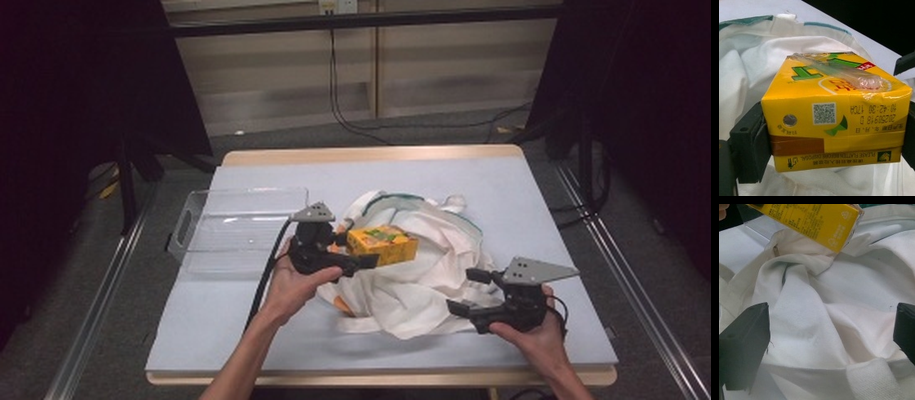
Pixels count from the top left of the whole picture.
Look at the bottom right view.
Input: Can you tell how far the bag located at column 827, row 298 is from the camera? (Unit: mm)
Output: 229 mm from the camera.
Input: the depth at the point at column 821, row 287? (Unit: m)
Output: 0.248 m or so.
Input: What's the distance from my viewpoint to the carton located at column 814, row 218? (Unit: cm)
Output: 15.7 cm, roughly.
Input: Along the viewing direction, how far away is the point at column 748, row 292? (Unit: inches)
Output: 9.0 in.
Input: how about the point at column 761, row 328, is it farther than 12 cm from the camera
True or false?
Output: False.
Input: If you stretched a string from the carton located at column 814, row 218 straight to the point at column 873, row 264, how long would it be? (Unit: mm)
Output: Straight line: 146 mm.
